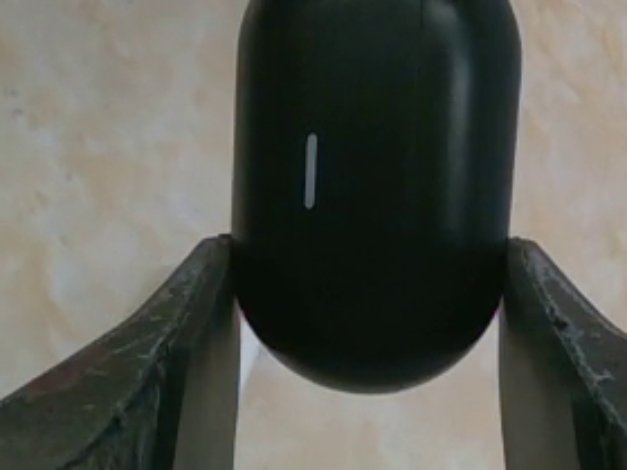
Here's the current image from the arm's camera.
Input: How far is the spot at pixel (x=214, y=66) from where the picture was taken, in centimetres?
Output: about 38.2 centimetres
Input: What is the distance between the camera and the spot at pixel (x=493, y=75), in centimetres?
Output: about 13.0 centimetres
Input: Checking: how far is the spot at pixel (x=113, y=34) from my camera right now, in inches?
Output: about 14.2 inches
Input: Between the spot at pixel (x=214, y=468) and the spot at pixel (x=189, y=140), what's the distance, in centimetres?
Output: about 27.7 centimetres
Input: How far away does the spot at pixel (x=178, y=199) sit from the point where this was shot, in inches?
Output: about 14.6 inches
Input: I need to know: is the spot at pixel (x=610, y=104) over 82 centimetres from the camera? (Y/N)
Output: N
